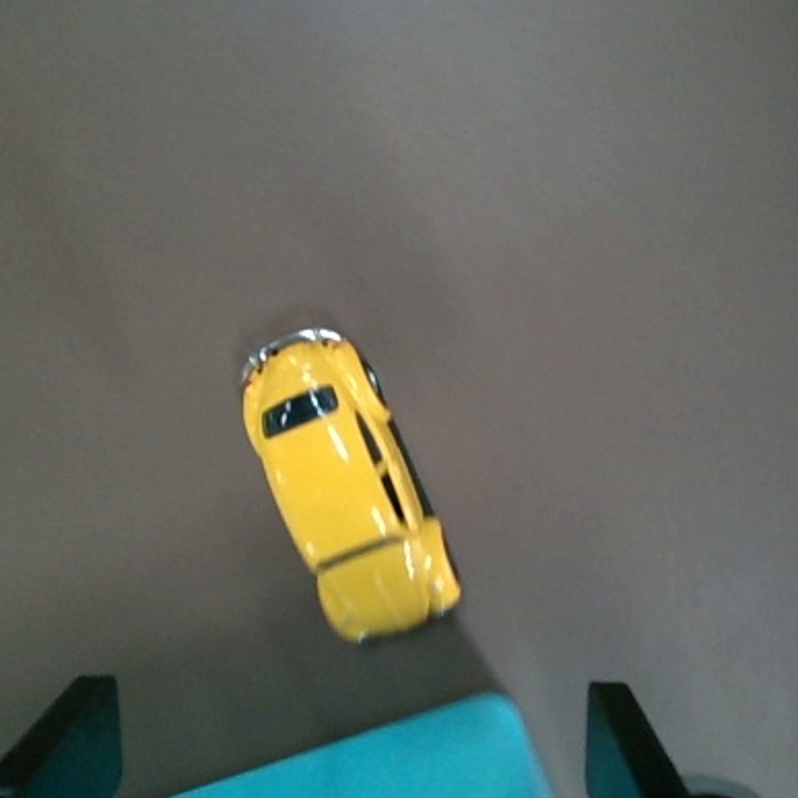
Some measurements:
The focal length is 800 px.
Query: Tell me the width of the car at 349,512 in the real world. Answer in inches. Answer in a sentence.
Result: The width across the car at 349,512 works out to 1.8 inches.
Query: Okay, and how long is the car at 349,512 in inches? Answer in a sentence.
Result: The estimated length of the car at 349,512 is 4.2 inches.
